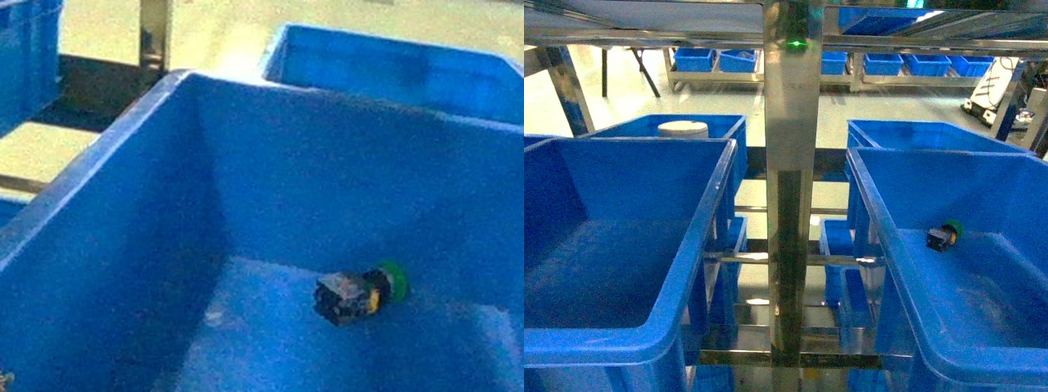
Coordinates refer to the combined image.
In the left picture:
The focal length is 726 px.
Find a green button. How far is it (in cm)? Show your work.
Pixel: (360, 293)
Opposite edges: (314, 303), (407, 286)
Apparent size = √((407 − 314)² + (303 − 286)²) = 95 px
True size ≈ 8.6 cm
Depth = focal length × true size ÷ apparent size = 726 × 8.6 ÷ 95 = 65.7 cm
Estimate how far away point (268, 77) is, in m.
0.79
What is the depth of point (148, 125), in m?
0.52
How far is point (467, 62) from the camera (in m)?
1.02
